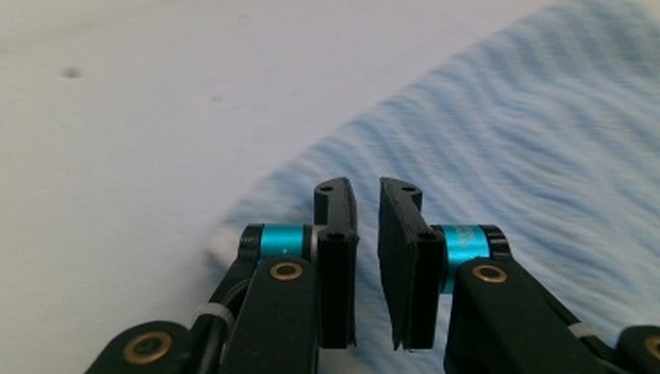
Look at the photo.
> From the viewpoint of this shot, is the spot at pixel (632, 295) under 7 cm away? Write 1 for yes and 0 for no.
0
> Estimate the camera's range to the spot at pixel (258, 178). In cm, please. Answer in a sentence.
The depth is 14.0 cm.
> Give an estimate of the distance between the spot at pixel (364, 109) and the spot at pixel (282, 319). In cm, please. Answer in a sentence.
I'd say 12.8 cm.
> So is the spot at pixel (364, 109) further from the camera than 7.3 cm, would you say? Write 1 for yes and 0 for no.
1
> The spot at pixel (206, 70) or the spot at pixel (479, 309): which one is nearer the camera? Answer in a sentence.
The spot at pixel (479, 309) is closer.
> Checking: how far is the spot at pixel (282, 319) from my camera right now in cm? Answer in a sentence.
I'd say 5.8 cm.
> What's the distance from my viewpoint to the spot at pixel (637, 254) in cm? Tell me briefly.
14.4 cm or so.
